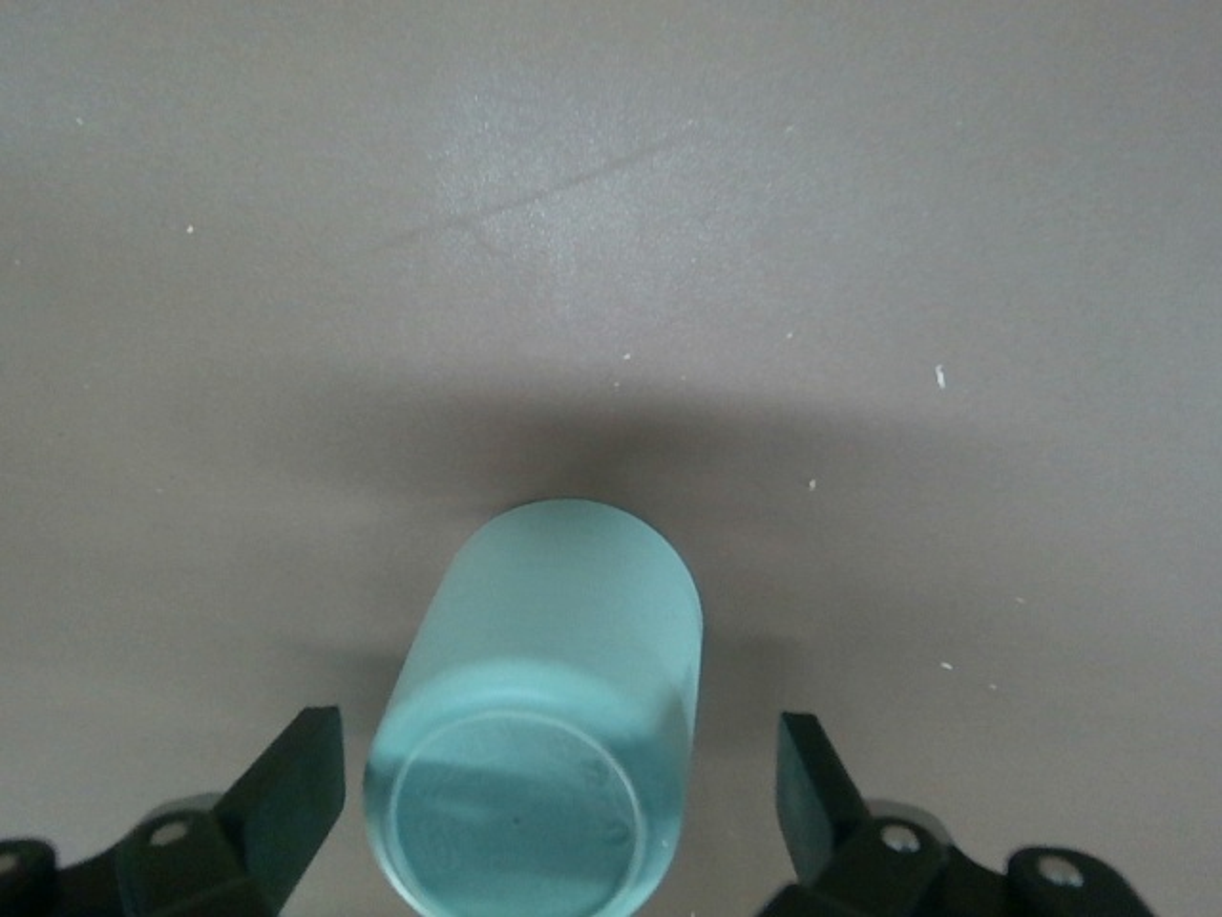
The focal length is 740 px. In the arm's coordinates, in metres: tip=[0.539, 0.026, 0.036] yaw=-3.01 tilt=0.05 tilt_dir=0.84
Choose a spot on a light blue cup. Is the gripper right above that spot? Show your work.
Light blue cup: at (531, 749)
Spot straight below the gripper: (567, 730)
Offset right in the image ≈ -0.001 m
Offset up in the image ≈ 0.019 m, after correcting for the viewing angle (in raw pixels, the point is below the landing spot)
Image right, in the arm's axes = (cos(yaw), sin(yaw)) = (cos(-3.01), sin(-3.01)) = (-0.991, -0.131)
Image up, in the arm's axes = (-sin(yaw), cos(yaw)) = (0.131, -0.991)
Move = offset right × image right + offset up × image up = -0.001 × (-0.991, -0.131) + 0.019 × (0.131, -0.991) = (0.003, -0.019) m
New position = tip + move = (0.539, 0.026) + (0.003, -0.019) = (0.542, 0.007) m
Length of the move = √(0.003² + (-0.019)²) = 0.019 m
Lined up (within 0.02 m)? 0.019 < 0.02, so yes
